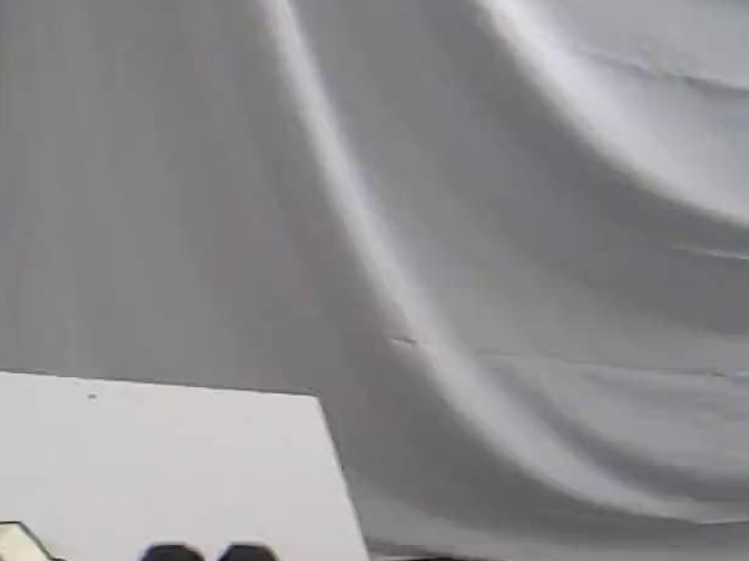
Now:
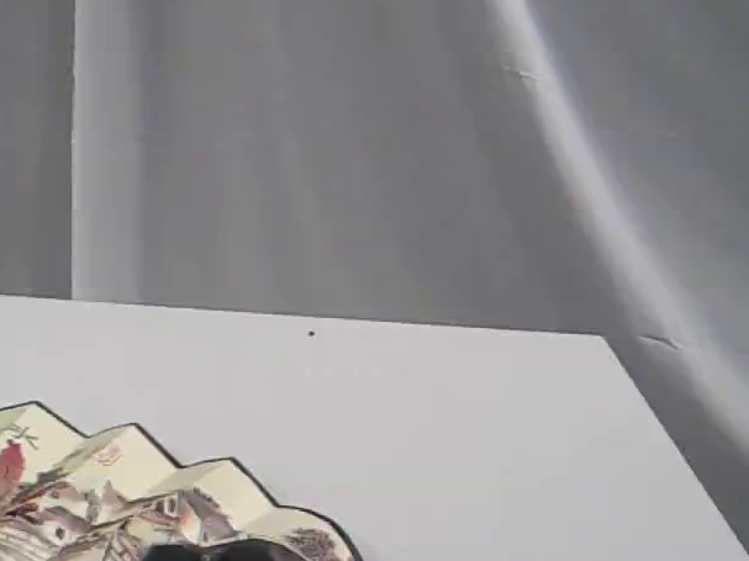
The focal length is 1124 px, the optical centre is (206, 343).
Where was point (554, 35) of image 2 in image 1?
[326, 82]
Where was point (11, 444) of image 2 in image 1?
out of view
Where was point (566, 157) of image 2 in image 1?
[334, 186]
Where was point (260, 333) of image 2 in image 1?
[49, 398]
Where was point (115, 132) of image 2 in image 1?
out of view
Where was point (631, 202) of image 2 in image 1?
[387, 226]
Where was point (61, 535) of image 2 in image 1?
out of view
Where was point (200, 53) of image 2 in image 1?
[14, 80]
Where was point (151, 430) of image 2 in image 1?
out of view
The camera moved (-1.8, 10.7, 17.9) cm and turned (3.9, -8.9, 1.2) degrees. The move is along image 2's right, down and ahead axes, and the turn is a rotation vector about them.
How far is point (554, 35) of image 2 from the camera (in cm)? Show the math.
In image 1: (326, 82)
Lens distortion: small
With the camera's turn undone = (326, 82) rotated by (-3.9, 8.9, -1.2) degrees = (499, 151)
Disparity in y = 151 - 35 = 116 px
Pixels from centre = 151 - 343 = -192 px
Depth = (focal length · move down - pixels from centre · move ahead) / disparity = (1124 · 10.7 - (-192) · 17.9) / 116 = (12026.8 - (-3436.8)) / 116 = 15463.6 / 116 = 133.3 cm
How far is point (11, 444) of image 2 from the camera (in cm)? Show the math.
In image 1: out of view, so can't triangulate
Depth by eye ≈ 53.7 cm
